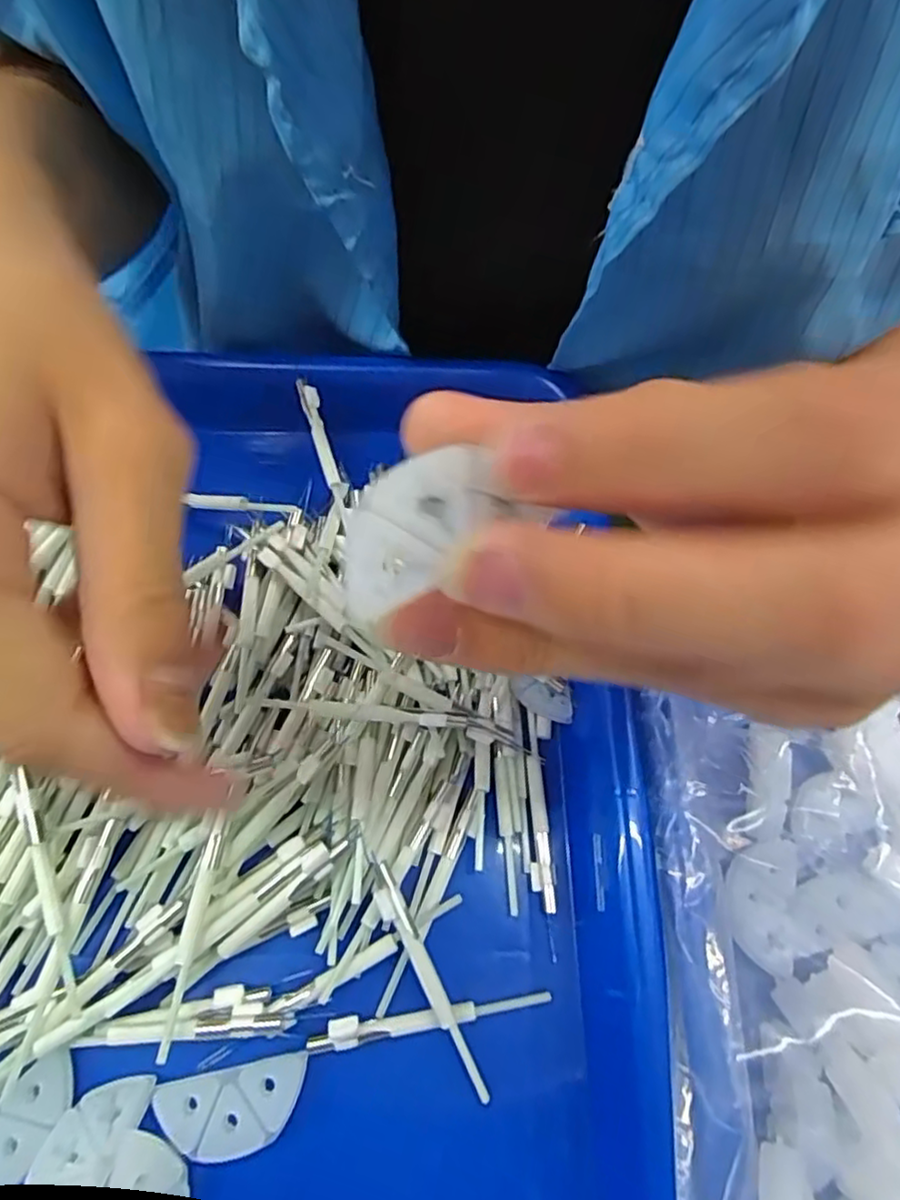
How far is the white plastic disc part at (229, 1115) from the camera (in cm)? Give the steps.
Edges: (152, 1110), (306, 1073)
Actual size ≈ 4.2 cm
Apparent size = sqrt((306 - 152)^2 + (1110 - 1073)^2) = 158 px
Focal length ≈ 670 px
Distance from the camera = focal length * actual size / apparent size = 670 * 4.2 / 158 = 17.8 cm
